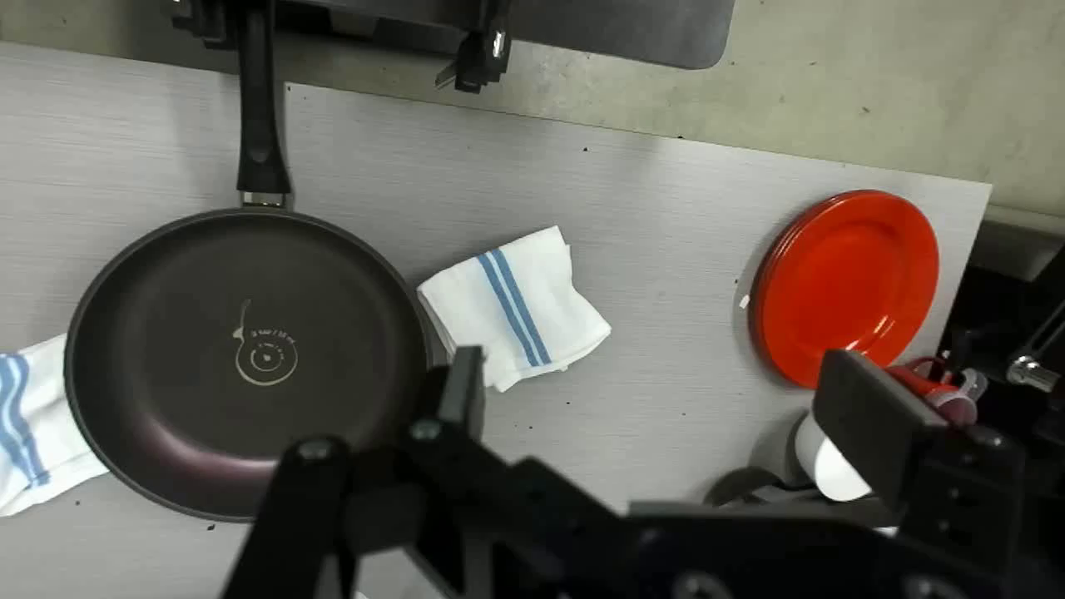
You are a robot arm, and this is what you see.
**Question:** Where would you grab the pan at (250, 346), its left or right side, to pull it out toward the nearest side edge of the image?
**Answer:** left

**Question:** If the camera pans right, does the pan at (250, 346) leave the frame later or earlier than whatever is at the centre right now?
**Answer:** earlier

